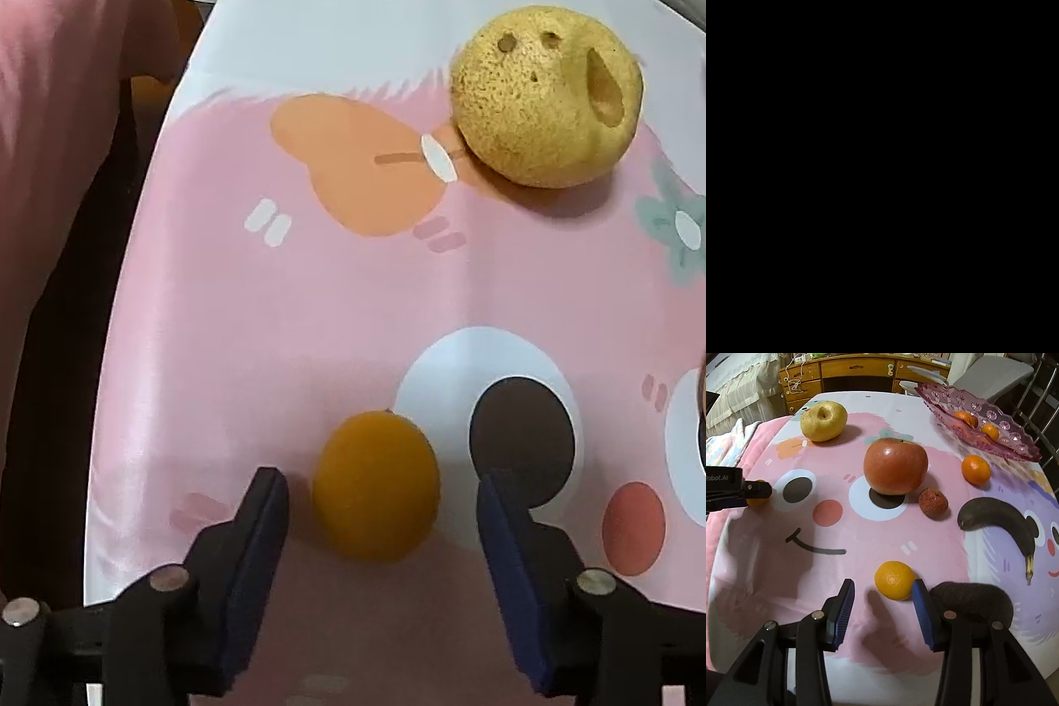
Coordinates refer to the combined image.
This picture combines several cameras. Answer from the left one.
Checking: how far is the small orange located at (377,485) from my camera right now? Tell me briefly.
About 11.2 centimeters.
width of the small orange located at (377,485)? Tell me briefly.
Around 3.0 centimeters across.
